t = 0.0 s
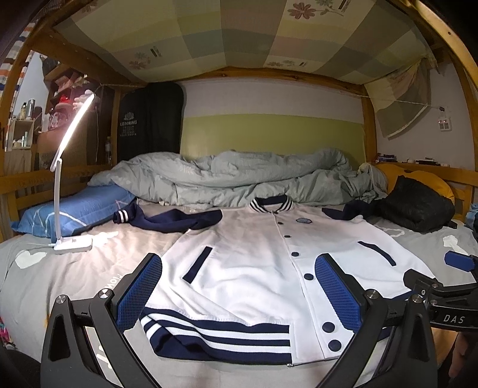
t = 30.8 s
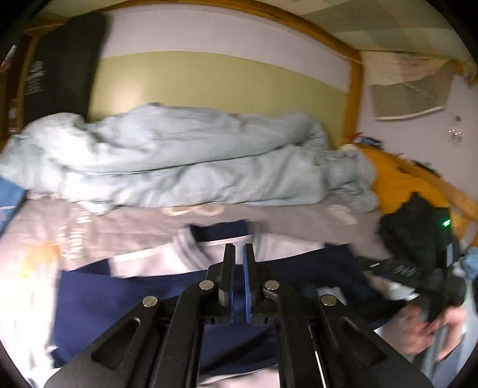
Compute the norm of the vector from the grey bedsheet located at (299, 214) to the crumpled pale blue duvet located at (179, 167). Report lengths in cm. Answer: 36.6 centimetres
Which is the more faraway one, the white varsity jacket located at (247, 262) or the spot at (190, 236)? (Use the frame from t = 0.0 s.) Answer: the spot at (190, 236)
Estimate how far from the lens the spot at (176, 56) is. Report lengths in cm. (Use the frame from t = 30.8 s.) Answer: 60.2 centimetres
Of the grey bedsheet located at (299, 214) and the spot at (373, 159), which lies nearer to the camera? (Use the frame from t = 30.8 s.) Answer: the grey bedsheet located at (299, 214)
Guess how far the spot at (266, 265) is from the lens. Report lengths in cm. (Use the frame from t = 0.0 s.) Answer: 34.2 centimetres
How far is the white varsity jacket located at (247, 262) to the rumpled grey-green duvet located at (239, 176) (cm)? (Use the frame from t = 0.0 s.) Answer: 54.8 centimetres
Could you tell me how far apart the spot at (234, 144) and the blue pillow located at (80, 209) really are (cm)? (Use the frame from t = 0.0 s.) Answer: 100.3 centimetres
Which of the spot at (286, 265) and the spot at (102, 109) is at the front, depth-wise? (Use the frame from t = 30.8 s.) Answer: the spot at (286, 265)
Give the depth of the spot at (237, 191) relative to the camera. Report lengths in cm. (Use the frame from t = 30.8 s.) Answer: 50.2 centimetres
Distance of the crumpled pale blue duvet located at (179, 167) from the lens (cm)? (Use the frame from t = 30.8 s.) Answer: 46.9 centimetres
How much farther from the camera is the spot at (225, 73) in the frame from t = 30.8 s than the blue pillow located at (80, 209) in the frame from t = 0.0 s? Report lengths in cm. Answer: 22.4 centimetres
